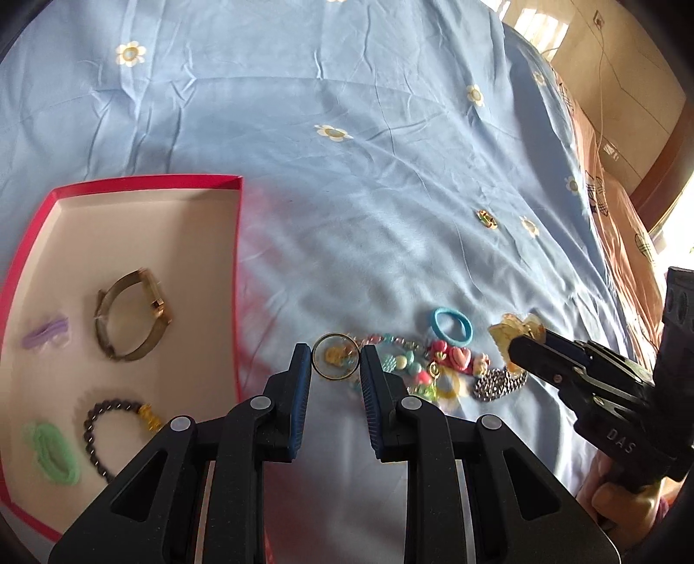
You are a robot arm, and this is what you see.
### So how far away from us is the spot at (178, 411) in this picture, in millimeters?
124 mm or so.

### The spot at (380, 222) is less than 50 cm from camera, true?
yes

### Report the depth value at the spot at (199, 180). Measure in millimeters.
I'd say 192 mm.

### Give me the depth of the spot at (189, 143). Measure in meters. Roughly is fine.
About 0.23 m from the camera.

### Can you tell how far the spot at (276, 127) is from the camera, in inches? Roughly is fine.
Its depth is about 11 in.

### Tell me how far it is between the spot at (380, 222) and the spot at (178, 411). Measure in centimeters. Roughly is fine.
My estimate is 21 cm.

